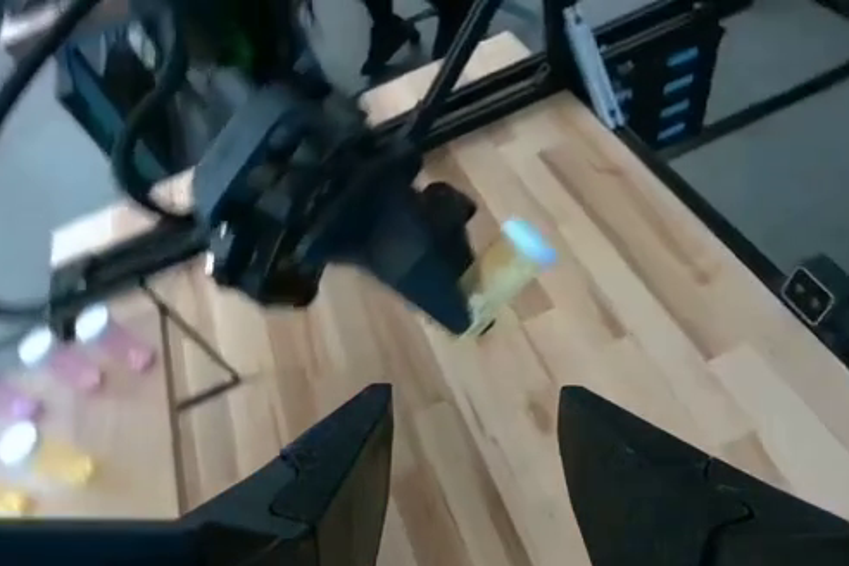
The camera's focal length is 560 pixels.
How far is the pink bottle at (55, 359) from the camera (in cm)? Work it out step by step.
Physical size: about 6.5 cm
Endpoints: (25, 339), (96, 388)
Size in pixels = sqrt((96 - 25)^2 + (388 - 339)^2) = 86 px
Depth = focal length * physical size / size in pixels = 560 * 6.5 / 86 = 42.3 cm
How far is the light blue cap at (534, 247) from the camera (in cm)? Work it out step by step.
Physical size: about 2.7 cm
Endpoints: (508, 221), (551, 264)
Size in pixels = sqrt((551 - 508)^2 + (264 - 221)^2) = 61 px
Depth = focal length * physical size / size in pixels = 560 * 2.7 / 61 = 24.8 cm
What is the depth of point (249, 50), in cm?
26.9
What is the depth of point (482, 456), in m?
0.507
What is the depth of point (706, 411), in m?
0.485
